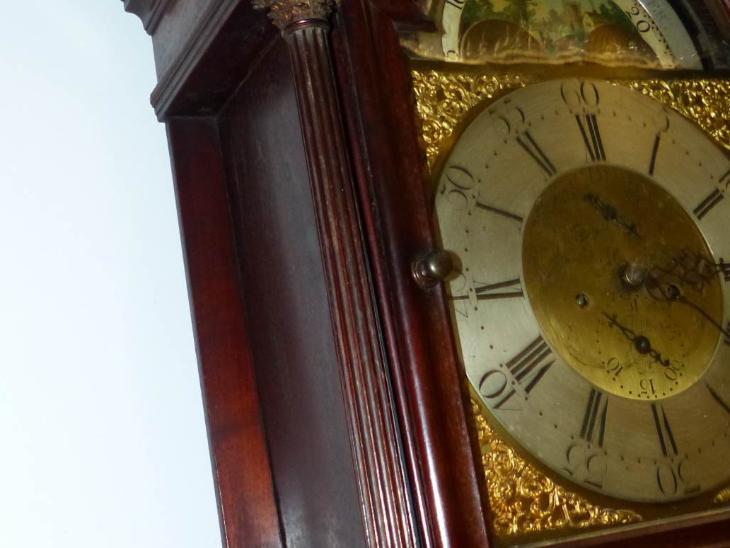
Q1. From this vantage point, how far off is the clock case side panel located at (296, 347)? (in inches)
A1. Roughly 47.1 inches from the viewpoint.

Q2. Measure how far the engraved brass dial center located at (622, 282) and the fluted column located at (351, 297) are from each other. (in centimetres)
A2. 21.1 centimetres or so.

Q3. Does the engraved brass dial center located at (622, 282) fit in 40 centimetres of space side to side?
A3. yes

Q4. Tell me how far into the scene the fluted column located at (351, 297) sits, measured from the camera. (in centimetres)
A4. 108.0 centimetres from the camera.

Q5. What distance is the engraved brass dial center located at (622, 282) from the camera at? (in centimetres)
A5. 116.8 centimetres or so.

